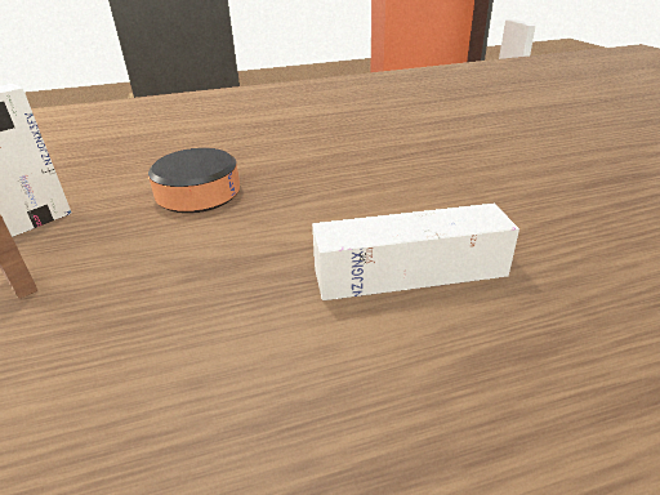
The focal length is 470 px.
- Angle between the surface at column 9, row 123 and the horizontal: 90 deg
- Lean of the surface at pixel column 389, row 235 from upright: 90 deg
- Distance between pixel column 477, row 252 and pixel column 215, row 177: 24.5 centimetres
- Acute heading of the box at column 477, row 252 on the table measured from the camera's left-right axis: 9 deg
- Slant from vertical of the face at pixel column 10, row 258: 0 deg
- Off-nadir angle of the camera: 56 deg
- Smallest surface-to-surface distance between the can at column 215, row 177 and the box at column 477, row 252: 13.9 centimetres
